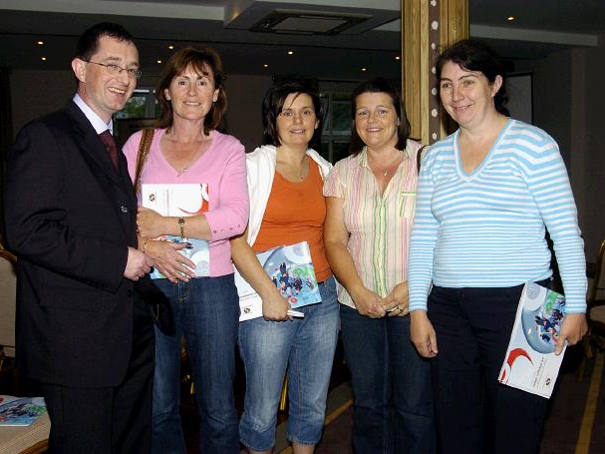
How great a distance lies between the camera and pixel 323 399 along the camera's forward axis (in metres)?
2.48

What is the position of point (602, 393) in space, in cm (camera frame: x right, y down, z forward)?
(192, 107, 407)

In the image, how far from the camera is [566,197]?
1.88m

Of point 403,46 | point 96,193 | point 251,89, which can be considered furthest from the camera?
point 251,89

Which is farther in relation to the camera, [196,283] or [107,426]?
[196,283]

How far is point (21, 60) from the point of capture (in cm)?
1118

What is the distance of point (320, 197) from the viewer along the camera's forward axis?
98.7 inches

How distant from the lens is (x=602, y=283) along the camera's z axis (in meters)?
4.21

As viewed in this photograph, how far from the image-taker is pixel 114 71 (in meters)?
1.92

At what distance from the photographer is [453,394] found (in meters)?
2.11

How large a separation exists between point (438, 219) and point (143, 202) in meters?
1.00

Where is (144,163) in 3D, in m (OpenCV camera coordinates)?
(-0.56, -0.22, 2.23)

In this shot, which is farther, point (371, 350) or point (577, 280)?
point (371, 350)

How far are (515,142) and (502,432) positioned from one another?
2.97 ft

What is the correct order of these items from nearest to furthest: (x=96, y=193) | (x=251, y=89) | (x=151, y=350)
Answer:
(x=96, y=193) → (x=151, y=350) → (x=251, y=89)

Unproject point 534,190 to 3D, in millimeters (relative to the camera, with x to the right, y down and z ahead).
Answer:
(692, -110, 1891)

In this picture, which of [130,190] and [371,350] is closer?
[130,190]

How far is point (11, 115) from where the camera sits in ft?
40.0

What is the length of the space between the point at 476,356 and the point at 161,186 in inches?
46.7

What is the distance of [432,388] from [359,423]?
0.35 metres

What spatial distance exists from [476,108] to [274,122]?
82cm

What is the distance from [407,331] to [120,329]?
3.45 feet

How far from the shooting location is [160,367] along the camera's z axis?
2.26m
